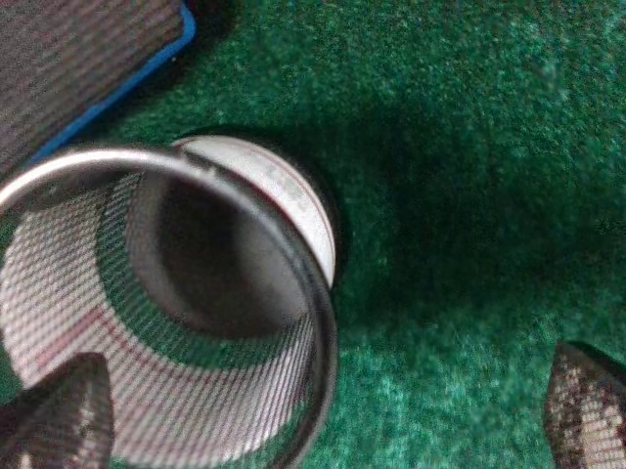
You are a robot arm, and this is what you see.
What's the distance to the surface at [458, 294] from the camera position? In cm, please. Around 22.3 cm.
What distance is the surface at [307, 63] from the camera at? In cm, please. Around 20.4 cm.
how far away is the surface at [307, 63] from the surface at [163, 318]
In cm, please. Around 10.7 cm.
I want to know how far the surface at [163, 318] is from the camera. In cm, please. Around 22.4 cm.
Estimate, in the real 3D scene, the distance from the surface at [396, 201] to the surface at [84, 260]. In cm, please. Around 10.7 cm.
